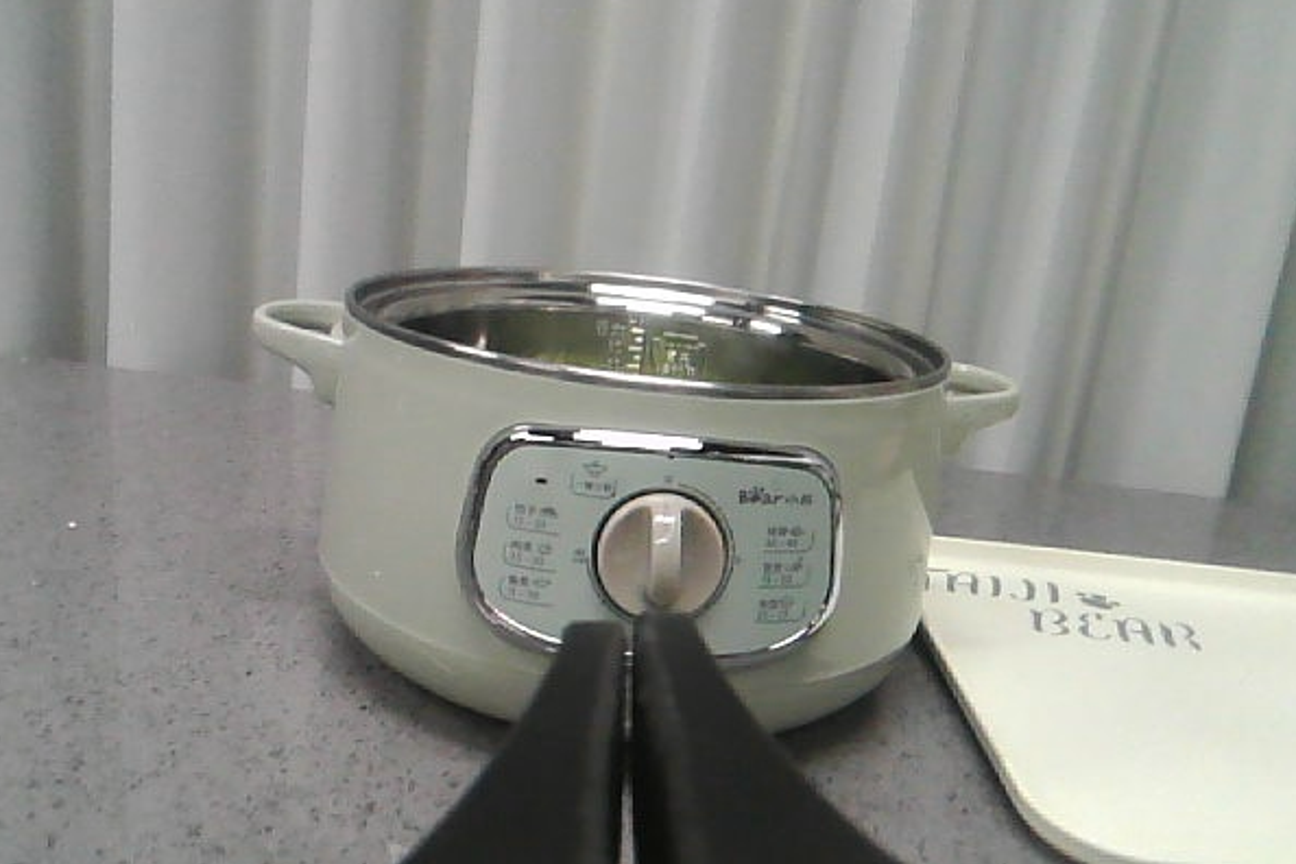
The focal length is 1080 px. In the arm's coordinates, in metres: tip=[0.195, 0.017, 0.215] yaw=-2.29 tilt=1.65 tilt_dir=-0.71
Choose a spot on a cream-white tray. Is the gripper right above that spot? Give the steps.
Cream-white tray: at (1153, 703)
Going straight down, the gripper lands: below the picture
Error right in the picture ≈ 0.239 m
Error up in the picture ≈ 0.277 m
Picture right, in the arm's axes = (cos(yaw), sin(yaw)) = (cos(-2.29), sin(-2.29)) = (-0.659, -0.752)
Picture up, in the arm's axes = (-sin(yaw), cos(yaw)) = (0.752, -0.659)
Move = error right * picture right + error up * picture up = 0.239 * (-0.659, -0.752) + 0.277 * (0.752, -0.659) = (0.051, -0.362) m
Target = tip + move = (0.195, 0.017) + (0.051, -0.362) = (0.246, -0.345) m
Distance to move = sqrt(0.051^2 + (-0.362)^2) = 0.366 m
Lined up (within 0.02 m)? 0.366 >= 0.02, so no
